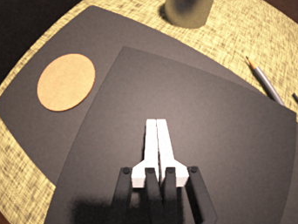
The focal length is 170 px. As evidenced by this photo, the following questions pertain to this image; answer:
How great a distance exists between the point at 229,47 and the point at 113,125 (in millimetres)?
227

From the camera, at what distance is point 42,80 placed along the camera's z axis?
21.6 centimetres

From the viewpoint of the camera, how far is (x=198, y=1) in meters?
0.203

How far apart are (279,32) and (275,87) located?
0.173m

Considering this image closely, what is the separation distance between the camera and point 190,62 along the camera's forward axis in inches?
9.14

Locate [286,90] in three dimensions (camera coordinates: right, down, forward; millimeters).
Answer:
(238, -37, 224)

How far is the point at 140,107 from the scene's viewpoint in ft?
0.528

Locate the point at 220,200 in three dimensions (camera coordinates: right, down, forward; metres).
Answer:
(0.066, 0.081, 0.131)

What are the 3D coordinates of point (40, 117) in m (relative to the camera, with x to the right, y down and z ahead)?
(-0.150, 0.008, 0.201)

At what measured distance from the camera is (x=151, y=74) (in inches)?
6.83

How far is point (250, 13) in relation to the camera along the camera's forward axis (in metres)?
0.290

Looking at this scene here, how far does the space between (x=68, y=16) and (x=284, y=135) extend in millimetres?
406

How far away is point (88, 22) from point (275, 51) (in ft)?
1.188

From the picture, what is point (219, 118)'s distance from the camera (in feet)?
0.519

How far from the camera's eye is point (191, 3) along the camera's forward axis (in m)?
0.208

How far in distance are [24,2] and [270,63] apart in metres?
0.579

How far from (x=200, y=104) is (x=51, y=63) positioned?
0.223 metres

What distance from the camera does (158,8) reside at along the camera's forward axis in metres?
0.277
